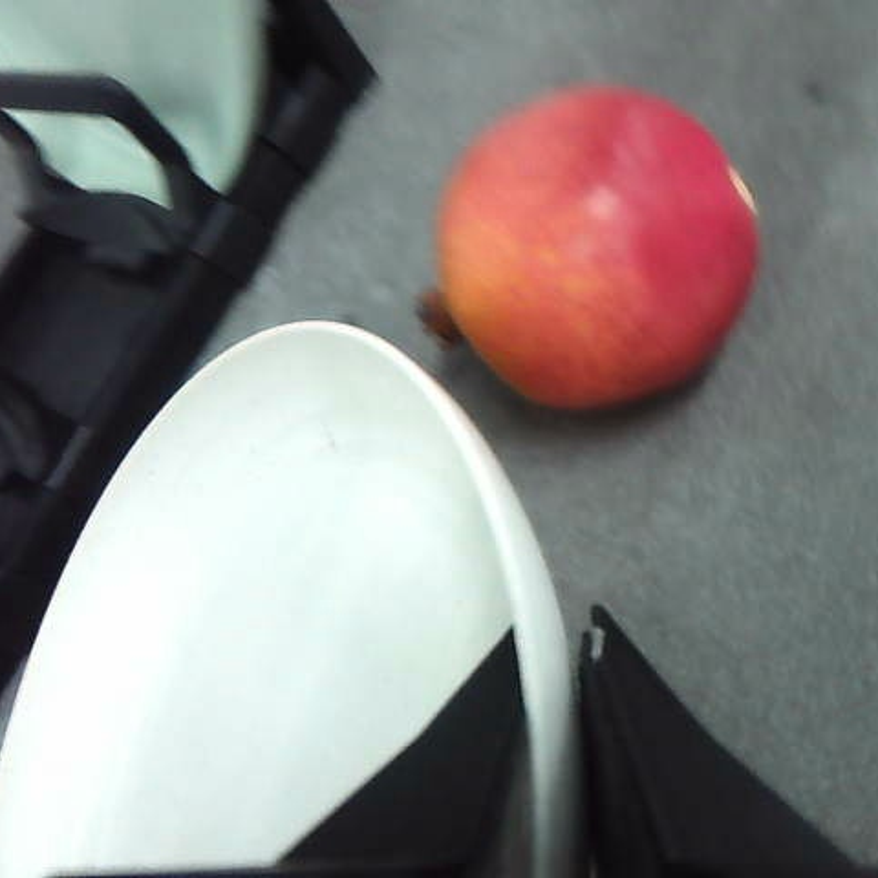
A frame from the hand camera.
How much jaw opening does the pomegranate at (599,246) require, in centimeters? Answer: I'd estimate 8 centimeters.
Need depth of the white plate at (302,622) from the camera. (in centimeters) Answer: That's 20 centimeters.
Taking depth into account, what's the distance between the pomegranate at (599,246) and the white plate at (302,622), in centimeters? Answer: About 11 centimeters, straight-line.
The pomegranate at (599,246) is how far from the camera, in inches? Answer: Approximately 7 inches.
